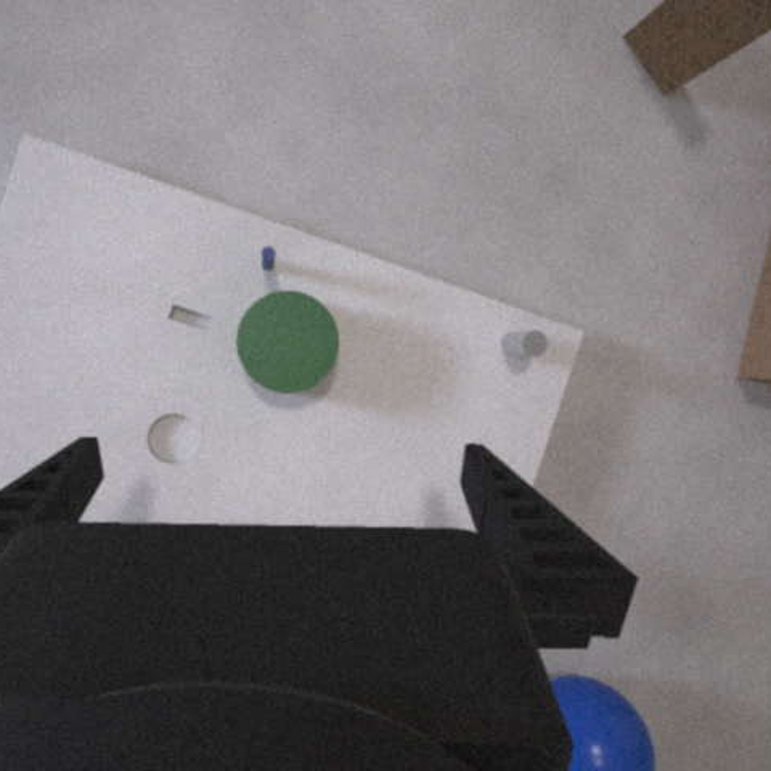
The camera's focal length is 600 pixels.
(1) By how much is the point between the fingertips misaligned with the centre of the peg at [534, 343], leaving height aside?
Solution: 9 cm
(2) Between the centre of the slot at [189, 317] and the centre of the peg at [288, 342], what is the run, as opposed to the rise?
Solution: 3 cm
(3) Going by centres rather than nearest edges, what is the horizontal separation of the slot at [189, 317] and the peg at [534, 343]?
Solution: 12 cm
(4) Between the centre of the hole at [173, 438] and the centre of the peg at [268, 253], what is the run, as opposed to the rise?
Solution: 7 cm
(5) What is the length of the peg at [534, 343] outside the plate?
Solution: 2 cm
